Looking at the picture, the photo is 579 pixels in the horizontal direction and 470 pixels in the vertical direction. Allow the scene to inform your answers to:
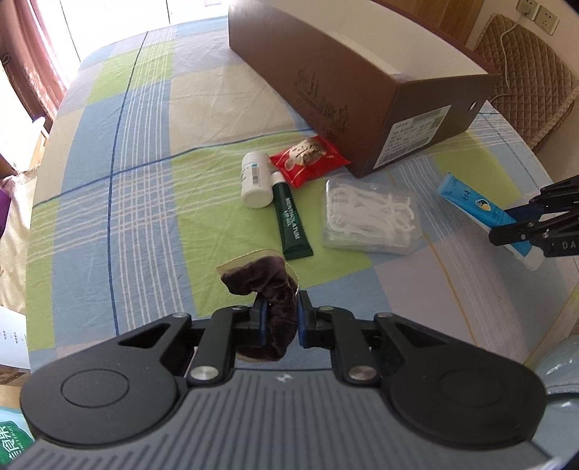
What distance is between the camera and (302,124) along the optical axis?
298 mm

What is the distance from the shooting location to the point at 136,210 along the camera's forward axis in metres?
0.232

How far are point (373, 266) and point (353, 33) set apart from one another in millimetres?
471

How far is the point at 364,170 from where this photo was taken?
0.823 feet

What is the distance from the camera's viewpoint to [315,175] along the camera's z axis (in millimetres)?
257

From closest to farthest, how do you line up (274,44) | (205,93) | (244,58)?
(274,44) < (205,93) < (244,58)

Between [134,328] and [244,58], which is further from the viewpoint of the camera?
[244,58]

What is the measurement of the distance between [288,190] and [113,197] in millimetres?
179

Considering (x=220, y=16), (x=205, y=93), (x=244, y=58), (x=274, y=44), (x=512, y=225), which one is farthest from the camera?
(x=220, y=16)

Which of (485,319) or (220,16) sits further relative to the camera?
(220,16)

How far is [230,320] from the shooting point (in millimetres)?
96

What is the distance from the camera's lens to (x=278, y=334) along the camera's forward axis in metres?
0.137

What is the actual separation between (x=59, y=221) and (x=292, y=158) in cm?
26.1

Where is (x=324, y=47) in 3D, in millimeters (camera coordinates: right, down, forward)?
(36, -166, 201)

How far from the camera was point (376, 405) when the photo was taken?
47 millimetres

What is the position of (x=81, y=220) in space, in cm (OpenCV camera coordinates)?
(-20.9, -1.0, 22.1)

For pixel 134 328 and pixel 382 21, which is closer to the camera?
pixel 134 328

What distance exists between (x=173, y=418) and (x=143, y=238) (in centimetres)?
20.9

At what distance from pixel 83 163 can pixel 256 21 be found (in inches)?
11.08

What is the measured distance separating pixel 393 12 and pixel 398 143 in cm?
29.7

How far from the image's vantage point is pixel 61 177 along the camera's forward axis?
24.3 centimetres

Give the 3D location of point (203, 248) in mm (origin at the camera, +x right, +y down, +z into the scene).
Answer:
(-68, 15, 219)

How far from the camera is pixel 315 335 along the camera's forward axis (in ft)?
0.328
